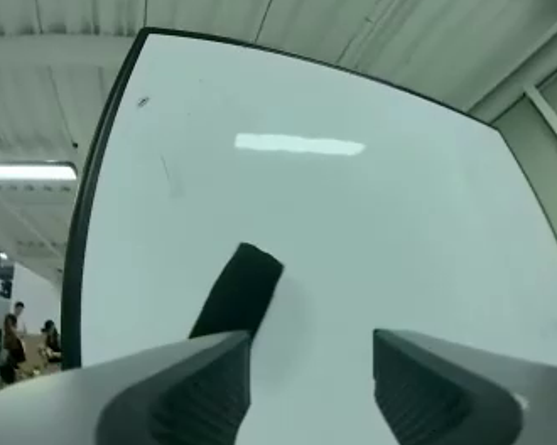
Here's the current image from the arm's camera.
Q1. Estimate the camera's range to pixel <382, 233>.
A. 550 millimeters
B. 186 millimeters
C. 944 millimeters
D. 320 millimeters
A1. D.

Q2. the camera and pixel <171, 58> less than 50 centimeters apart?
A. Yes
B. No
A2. A.

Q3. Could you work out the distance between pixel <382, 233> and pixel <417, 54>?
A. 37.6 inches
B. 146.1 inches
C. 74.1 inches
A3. C.

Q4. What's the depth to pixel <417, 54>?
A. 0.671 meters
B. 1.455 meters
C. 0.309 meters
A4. B.

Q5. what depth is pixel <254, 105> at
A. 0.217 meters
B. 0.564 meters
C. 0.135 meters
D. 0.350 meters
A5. D.

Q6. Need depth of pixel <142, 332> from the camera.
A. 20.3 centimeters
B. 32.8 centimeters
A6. A.

